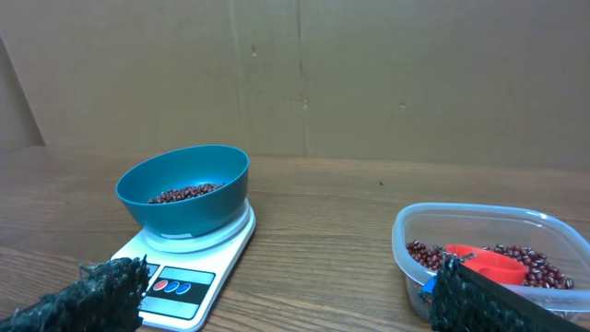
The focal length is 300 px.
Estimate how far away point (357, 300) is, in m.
0.30
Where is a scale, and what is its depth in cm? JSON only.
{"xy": [191, 262], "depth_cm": 34.5}
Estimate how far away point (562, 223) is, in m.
0.28
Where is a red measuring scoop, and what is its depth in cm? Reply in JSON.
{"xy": [499, 267], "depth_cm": 26.5}
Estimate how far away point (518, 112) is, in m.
0.51
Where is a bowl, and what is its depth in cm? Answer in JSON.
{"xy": [204, 164], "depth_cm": 46.3}
